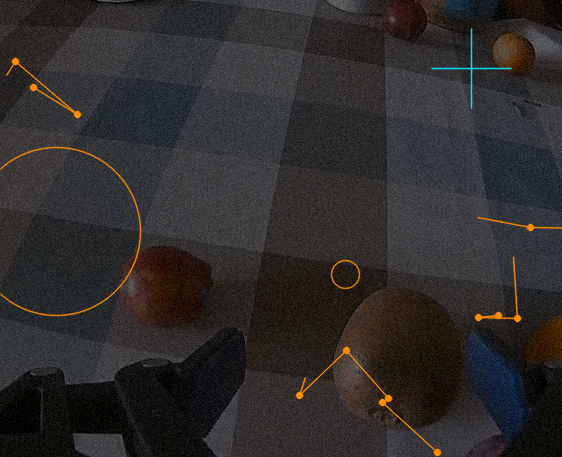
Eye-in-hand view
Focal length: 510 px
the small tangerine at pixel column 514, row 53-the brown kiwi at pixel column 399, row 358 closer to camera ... the brown kiwi
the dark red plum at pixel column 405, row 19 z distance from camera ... 38.1 centimetres
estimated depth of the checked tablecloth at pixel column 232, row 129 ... 30.7 centimetres
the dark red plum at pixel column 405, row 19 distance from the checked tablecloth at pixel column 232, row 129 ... 18.3 centimetres
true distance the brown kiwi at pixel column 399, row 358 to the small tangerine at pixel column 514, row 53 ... 31.5 centimetres
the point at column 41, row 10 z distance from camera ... 39.0 centimetres
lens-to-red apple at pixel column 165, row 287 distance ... 20.1 centimetres
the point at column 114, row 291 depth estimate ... 23.0 centimetres
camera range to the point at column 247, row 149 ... 29.7 centimetres
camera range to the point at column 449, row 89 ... 36.1 centimetres
